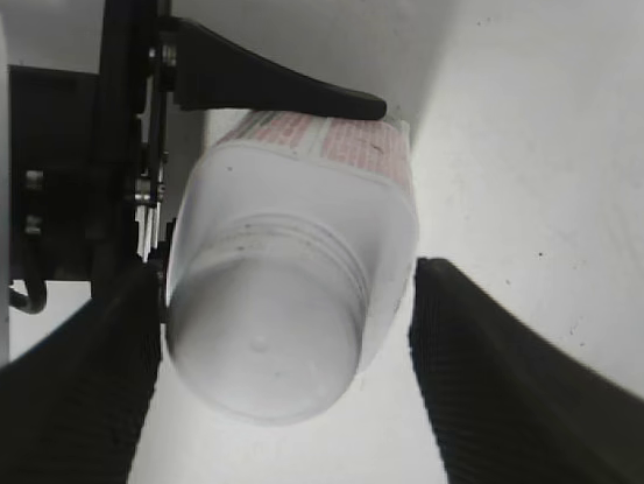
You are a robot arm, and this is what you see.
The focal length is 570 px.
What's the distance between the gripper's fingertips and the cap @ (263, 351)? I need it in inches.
My estimate: 0.6 inches.
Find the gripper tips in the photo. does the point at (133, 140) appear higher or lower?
In the photo, the point at (133, 140) appears higher than the gripper tips.
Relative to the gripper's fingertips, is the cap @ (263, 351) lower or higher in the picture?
The cap @ (263, 351) is lower in the picture.
